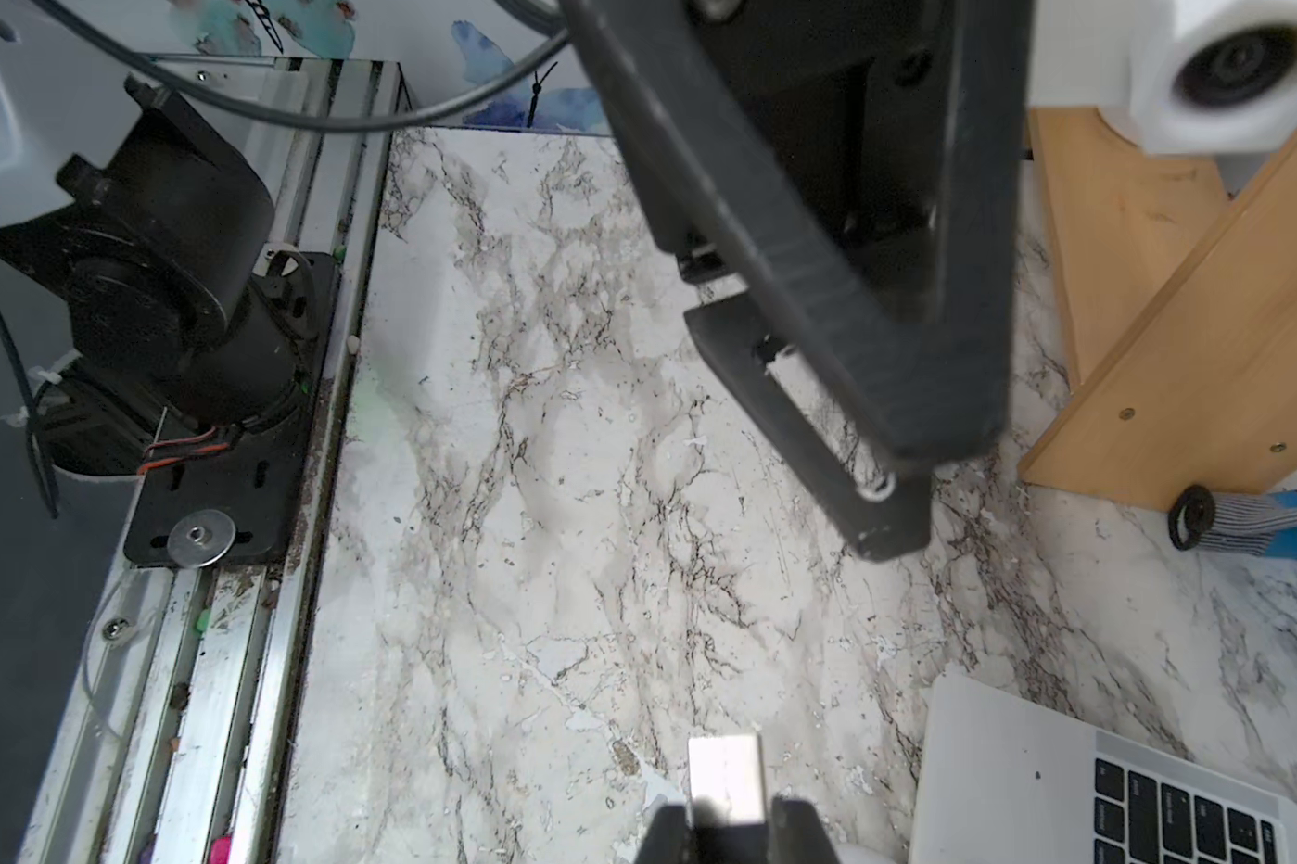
<question>width check, the receiver vs 0.03m: is it wider
(yes/no)</question>
<answer>No.</answer>
<question>Can you tell me whether the receiver or the laptop is closer to the camera?</question>
<answer>The receiver.</answer>
<question>Between the laptop at (1005, 804) and the receiver at (723, 779), how far is it?</question>
<answer>Approximately 0.286m.</answer>
